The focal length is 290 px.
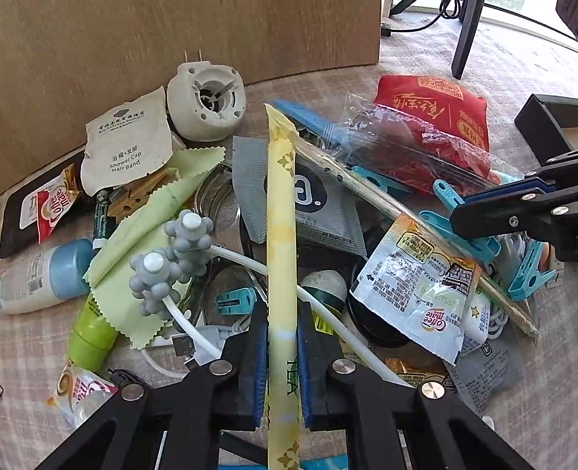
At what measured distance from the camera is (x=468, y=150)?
0.158 m

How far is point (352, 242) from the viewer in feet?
0.494

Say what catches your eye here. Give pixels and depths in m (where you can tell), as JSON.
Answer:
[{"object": "black container", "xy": [565, 123]}, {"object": "checked-cloth counter", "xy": [522, 433]}, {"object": "long yellow tea sachet", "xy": [281, 217], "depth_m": 0.120}]

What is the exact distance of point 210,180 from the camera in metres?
0.181

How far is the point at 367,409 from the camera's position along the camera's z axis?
60mm

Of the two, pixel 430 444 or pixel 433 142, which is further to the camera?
pixel 433 142

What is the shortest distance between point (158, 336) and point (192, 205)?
0.285 feet

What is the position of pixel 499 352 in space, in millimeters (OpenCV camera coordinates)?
(141, 78, 143)

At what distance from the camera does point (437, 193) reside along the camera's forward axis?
0.146m

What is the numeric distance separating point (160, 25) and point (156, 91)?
0.060 metres

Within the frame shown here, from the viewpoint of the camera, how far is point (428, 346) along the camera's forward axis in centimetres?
10.9

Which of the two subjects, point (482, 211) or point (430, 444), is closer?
point (430, 444)

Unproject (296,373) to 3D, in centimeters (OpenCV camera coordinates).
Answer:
(0.3, 5.2, 9.9)

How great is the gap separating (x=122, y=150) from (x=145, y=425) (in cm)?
18.5

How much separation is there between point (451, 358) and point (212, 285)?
134 millimetres

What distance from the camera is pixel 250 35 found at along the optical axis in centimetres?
20.1

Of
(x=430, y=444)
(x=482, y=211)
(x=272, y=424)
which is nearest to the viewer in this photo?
(x=430, y=444)

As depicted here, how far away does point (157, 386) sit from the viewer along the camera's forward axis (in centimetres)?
15.5
